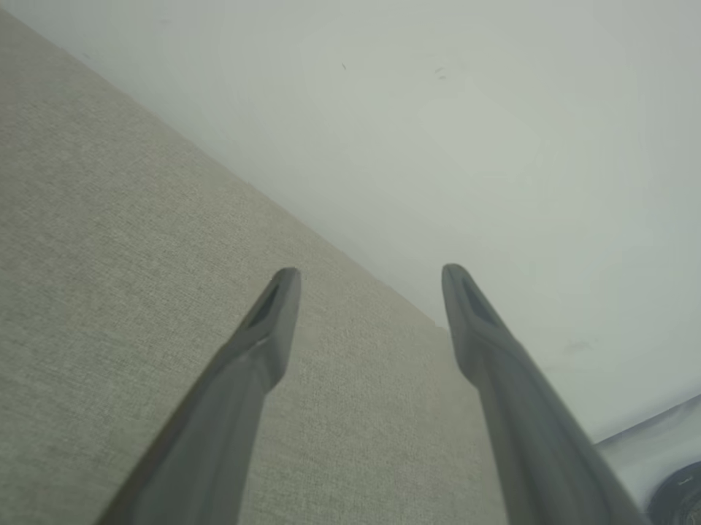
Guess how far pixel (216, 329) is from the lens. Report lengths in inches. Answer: Its depth is about 9.8 inches.
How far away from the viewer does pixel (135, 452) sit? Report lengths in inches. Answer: 6.9 inches or so.
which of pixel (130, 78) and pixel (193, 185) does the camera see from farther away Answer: Pixel (130, 78) is more distant.
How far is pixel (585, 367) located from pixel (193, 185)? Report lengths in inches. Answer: Around 38.3 inches.
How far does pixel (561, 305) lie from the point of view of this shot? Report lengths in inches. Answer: I'd say 29.3 inches.
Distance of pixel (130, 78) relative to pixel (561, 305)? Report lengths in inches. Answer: Estimated: 34.5 inches.
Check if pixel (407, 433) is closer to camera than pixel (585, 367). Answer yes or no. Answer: yes
